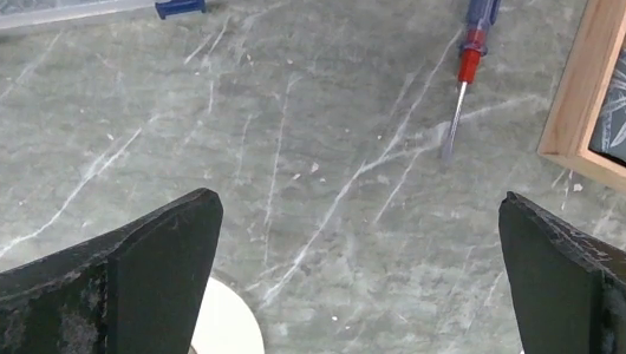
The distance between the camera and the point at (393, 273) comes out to 35.5 cm.
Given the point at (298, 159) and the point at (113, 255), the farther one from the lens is the point at (298, 159).
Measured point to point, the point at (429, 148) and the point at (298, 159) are 9.3 cm apart.
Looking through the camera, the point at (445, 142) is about 35.5 cm away.
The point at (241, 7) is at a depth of 33.1 cm.
